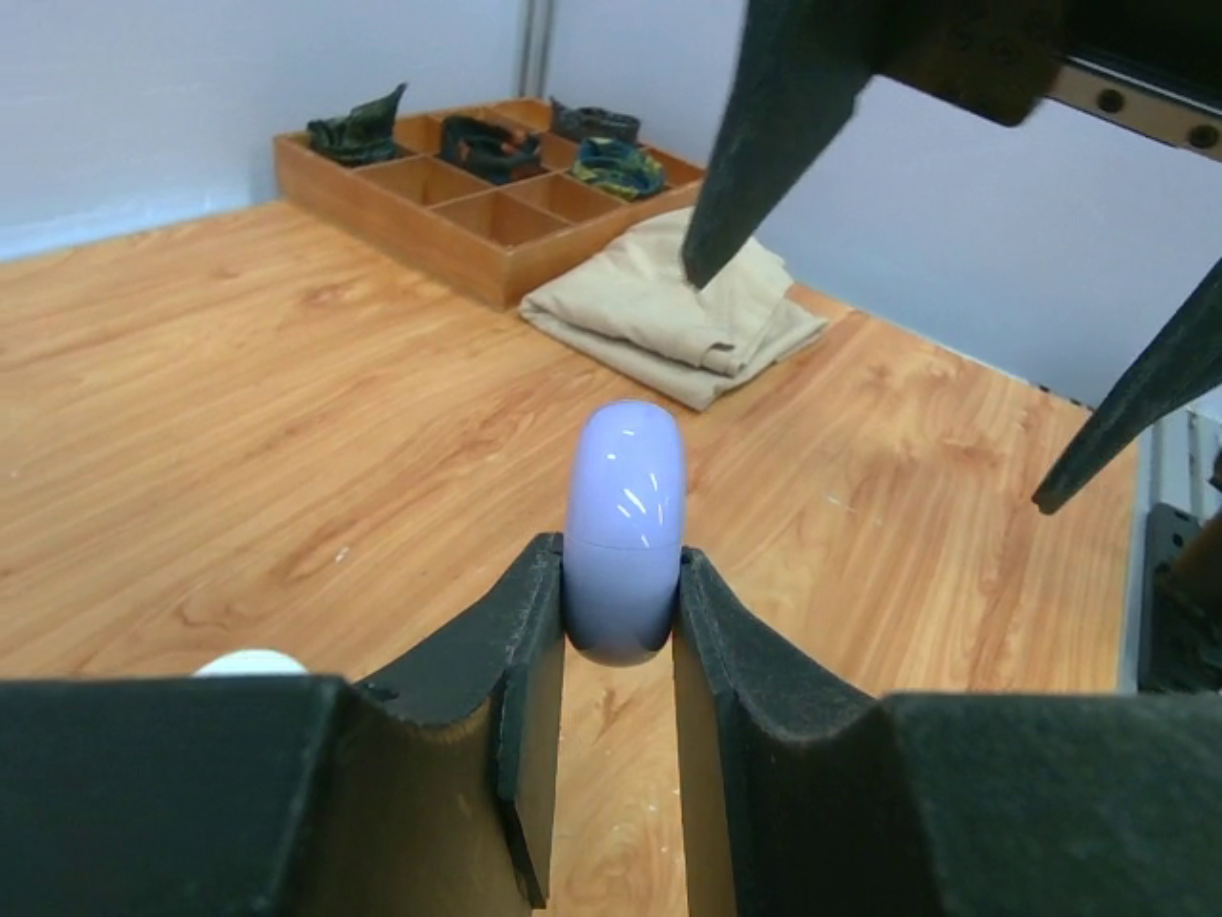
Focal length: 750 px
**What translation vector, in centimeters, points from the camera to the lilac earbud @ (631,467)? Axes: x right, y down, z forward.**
(0.1, 0.0, 12.5)

